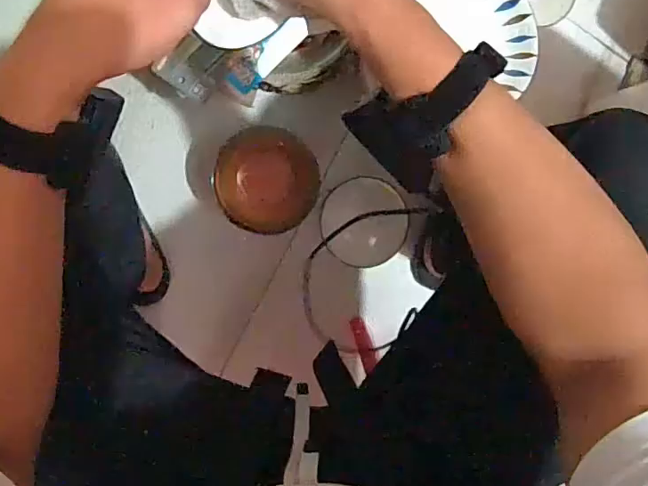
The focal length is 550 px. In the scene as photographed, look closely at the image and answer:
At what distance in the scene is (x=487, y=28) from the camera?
0.562m

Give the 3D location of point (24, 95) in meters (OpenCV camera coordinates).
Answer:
(-0.145, -0.069, 0.230)

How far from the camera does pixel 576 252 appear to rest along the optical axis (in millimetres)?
260

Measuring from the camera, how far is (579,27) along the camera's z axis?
76.8 centimetres

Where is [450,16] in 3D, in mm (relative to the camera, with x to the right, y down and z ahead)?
(143, -243, 551)

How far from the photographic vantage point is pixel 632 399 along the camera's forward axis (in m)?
0.247

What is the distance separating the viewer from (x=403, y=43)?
0.929 feet

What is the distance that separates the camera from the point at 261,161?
709 mm

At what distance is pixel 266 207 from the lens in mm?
719

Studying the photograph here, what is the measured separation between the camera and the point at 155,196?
0.795m

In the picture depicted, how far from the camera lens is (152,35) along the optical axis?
0.250 meters

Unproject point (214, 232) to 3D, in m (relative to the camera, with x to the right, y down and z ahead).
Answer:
(-0.163, -0.015, 0.804)
